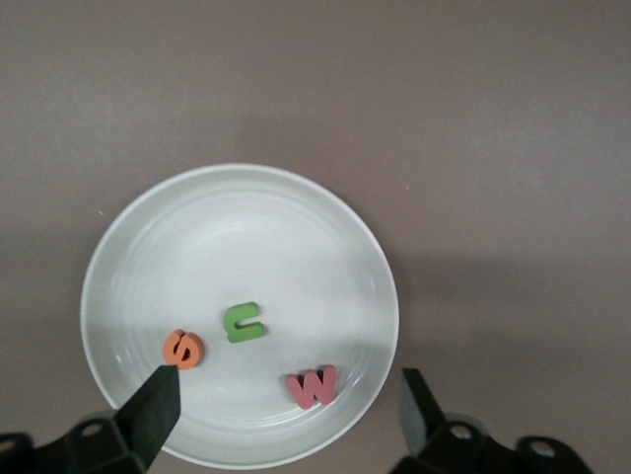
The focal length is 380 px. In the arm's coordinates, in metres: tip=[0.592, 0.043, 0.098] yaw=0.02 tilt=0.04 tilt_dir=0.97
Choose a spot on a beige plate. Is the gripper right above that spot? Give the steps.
Beige plate: pixel (149, 238)
Spot straight below the gripper: (297, 314)
Gap right in the picture ≈ -0.094 m
Gap up in the picture ≈ 0.054 m
Picture right, in the arm's axes = (cos(yaw), sin(yaw)) = (cos(0.02), sin(0.02)) = (1.000, 0.020)
Picture up, in the arm's axes = (-sin(yaw), cos(yaw)) = (-0.020, 1.000)
Move = gap right × picture right + gap up × picture up = -0.094 × (1.000, 0.020) + 0.054 × (-0.020, 1.000) = (-0.095, 0.052) m
Target = tip + move = (0.592, 0.043) + (-0.095, 0.052) = (0.497, 0.095) m
Distance to move = √((-0.095)² + 0.052²) = 0.108 m
Lined up (within 0.02 m)? 0.108 ≥ 0.02, so no
